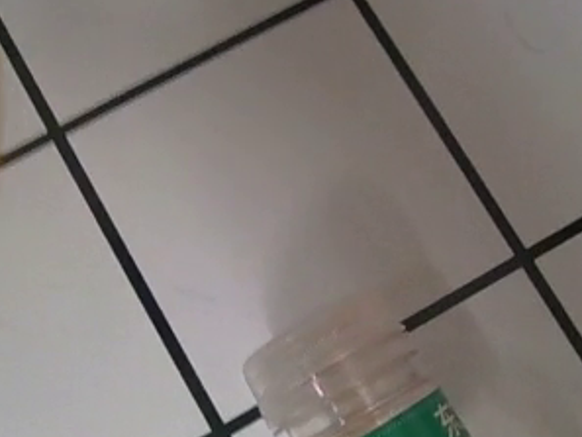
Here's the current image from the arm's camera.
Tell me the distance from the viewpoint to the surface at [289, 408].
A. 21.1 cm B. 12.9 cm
A. 21.1 cm
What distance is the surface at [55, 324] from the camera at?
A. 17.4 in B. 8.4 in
B. 8.4 in
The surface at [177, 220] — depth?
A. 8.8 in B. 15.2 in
A. 8.8 in
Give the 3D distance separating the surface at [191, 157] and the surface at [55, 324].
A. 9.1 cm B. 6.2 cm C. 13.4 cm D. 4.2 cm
B. 6.2 cm
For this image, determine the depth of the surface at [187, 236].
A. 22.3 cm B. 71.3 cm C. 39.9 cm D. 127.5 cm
A. 22.3 cm
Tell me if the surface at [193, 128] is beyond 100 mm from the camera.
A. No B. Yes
B. Yes
